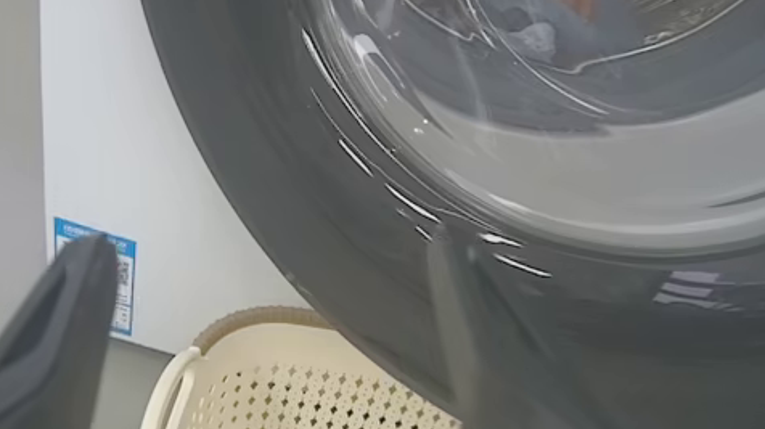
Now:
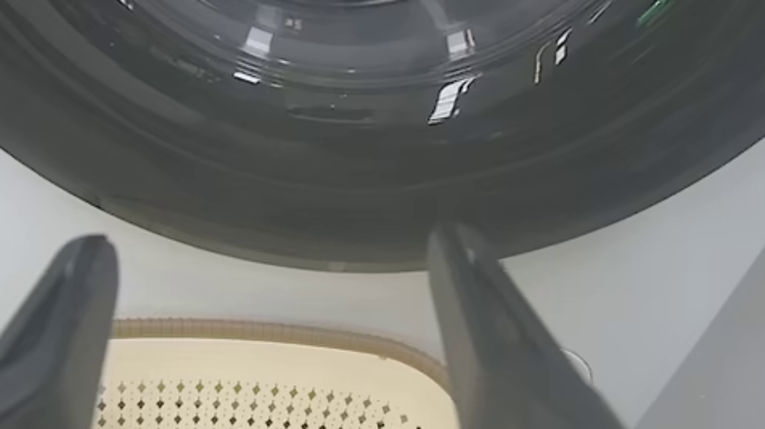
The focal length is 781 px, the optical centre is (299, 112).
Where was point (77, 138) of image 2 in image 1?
[307, 145]
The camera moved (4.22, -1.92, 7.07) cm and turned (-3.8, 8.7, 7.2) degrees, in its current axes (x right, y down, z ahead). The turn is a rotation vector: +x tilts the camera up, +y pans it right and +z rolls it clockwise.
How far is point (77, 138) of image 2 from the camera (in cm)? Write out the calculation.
In image 1: (307, 145)
Lens distortion: small
With the camera's turn undone = (307, 145) rotated by (3.8, -8.7, -7.2) degrees = (189, 100)
Parallax in x = 189 - 77 = 112 px
Pixels from centre = 189 - 299 = -110 px
Depth = (focal length * move right - pixels from centre * move ahead) / parallax = (781 * 4.22 - (-110) * 7.07) / 112 = (3295.82 - (-777.7)) / 112 = 4073.52 / 112 = 36.4 cm
